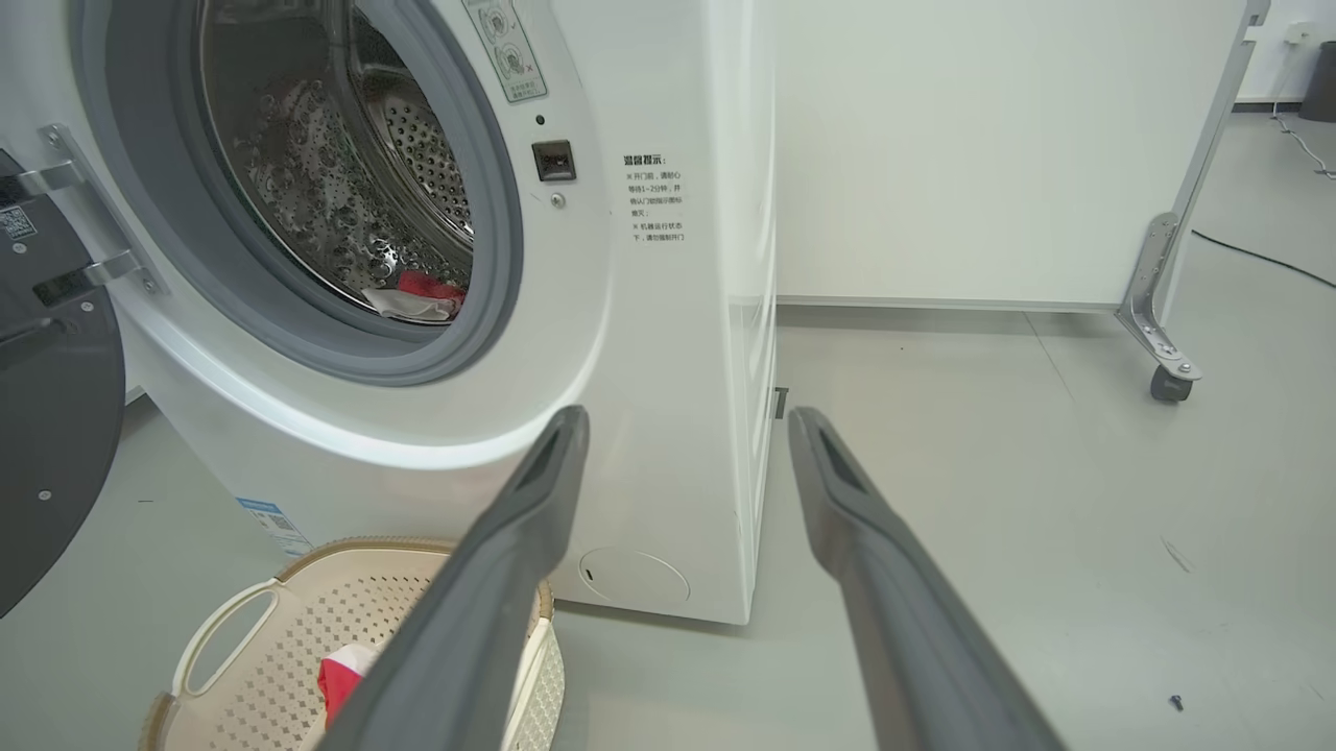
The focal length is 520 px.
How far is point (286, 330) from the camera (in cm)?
39.7
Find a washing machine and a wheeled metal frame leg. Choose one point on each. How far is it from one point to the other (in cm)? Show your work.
Washing machine: at (414, 201), depth ≈ 66.7 cm
Wheeled metal frame leg: at (1175, 373), depth ≈ 67.4 cm
Difference across the image ≈ 104.2 cm
Depth difference = 67.4 - 66.7 = 0.7 cm
Straight-line distance = √(difference across the image² + depth difference²) = √(104.2² + 0.7²) = 104.2 cm
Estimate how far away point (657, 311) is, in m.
0.293
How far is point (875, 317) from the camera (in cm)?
95.8
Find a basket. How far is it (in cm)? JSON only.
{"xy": [350, 587], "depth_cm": 48.9}
